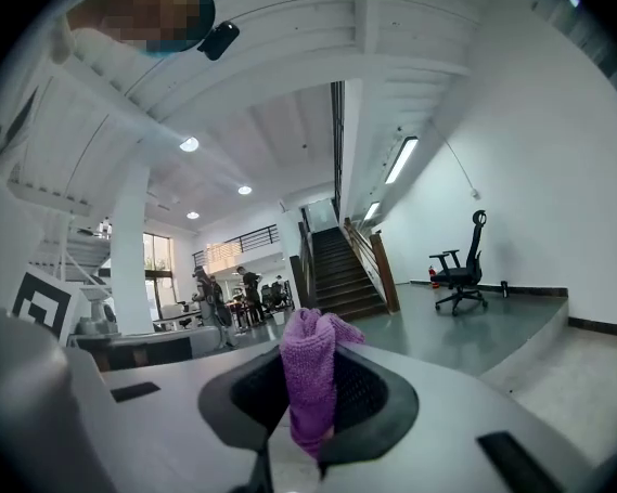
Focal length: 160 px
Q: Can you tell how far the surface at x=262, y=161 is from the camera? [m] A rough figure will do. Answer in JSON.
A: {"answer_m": 5.7}
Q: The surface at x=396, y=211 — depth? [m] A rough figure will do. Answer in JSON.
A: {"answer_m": 3.9}
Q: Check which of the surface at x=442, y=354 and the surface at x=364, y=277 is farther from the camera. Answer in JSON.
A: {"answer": "surface at x=364, y=277"}
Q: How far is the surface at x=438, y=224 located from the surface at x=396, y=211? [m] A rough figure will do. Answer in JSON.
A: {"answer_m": 1.6}
